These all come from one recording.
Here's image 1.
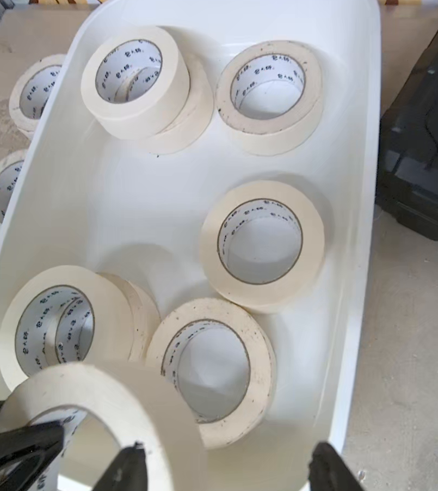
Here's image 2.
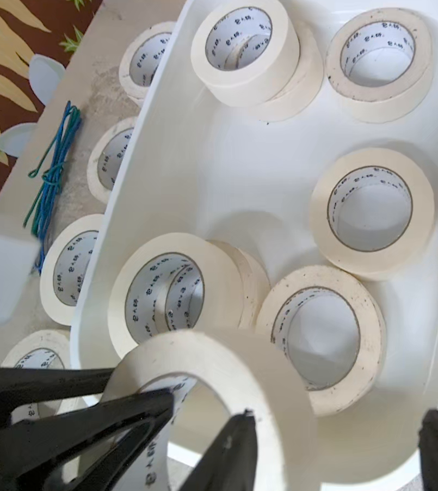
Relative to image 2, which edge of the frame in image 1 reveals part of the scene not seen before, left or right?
Right.

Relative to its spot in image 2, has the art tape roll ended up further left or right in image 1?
Left.

